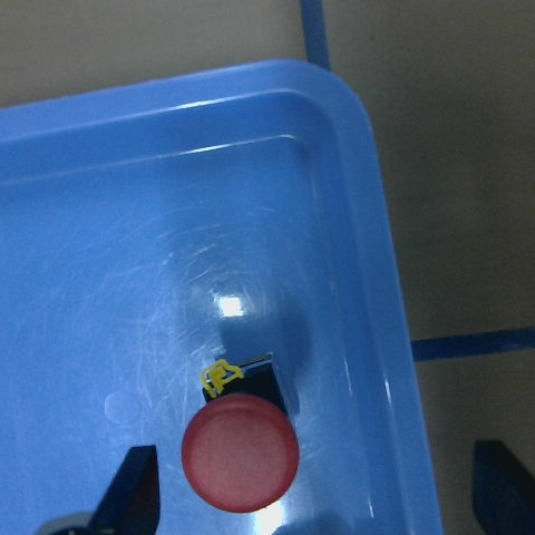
gripper-frame offset to the button:
Left: 2.2 centimetres; up: 0.2 centimetres; forward: 0.3 centimetres.
